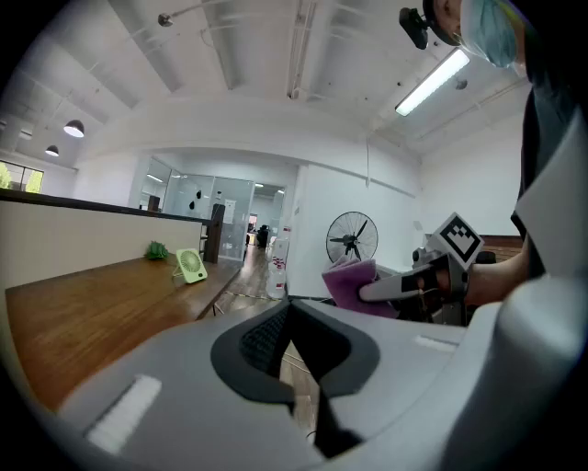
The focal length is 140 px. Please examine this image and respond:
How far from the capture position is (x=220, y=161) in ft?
11.57

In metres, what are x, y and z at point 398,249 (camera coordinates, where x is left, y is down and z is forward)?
(-1.994, 0.297, 2.195)

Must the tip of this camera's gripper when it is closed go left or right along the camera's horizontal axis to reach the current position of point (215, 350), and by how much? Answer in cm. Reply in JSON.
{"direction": "left", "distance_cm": 4.0}

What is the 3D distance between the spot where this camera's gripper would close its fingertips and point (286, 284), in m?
2.35

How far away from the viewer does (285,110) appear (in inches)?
75.67

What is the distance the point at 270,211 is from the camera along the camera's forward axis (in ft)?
13.69

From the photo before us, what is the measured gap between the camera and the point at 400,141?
6.777 feet

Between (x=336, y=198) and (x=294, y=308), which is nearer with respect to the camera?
(x=294, y=308)

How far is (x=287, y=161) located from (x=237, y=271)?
1897mm

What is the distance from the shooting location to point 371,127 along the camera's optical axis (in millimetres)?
1991

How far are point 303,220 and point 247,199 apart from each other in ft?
8.12

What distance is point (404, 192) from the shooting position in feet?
7.19

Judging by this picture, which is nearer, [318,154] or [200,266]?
[200,266]

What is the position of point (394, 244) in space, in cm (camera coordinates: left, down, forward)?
(-188.9, 19.1, 218.3)

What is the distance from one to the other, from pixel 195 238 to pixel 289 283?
1438 millimetres

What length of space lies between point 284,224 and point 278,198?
40.38 inches

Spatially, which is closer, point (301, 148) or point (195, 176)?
point (301, 148)

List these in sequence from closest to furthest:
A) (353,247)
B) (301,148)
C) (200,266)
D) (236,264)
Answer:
(200,266) < (353,247) < (301,148) < (236,264)

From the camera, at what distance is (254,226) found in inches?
163.34

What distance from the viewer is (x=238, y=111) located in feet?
6.04

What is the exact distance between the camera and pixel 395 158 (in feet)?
7.08

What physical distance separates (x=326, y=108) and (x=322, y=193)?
1604 mm

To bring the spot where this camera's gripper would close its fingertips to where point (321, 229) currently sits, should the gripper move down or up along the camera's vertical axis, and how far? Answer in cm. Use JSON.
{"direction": "up", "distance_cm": 11.7}

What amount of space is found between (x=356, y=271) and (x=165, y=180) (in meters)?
4.87

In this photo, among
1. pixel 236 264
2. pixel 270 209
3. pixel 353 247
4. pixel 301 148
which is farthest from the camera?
pixel 270 209

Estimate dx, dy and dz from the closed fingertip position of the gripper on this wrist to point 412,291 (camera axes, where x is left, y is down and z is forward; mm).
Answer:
(-131, 13, 13)

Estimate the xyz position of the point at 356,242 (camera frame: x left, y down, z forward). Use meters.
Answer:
(-0.856, 0.114, 1.722)
